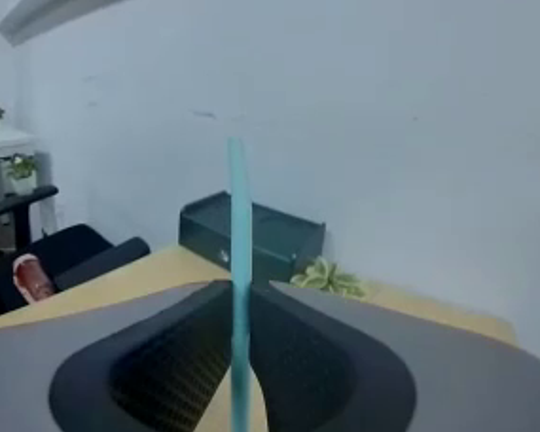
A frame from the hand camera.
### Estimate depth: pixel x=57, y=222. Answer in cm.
Close to 145.1 cm.

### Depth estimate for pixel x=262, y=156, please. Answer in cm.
57.4 cm or so.

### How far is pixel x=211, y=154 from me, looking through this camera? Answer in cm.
About 64.6 cm from the camera.

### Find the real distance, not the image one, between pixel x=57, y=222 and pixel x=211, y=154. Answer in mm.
About 1367 mm, straight-line.

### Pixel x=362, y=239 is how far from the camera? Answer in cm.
Around 51.8 cm.

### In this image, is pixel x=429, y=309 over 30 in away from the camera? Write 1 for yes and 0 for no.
0

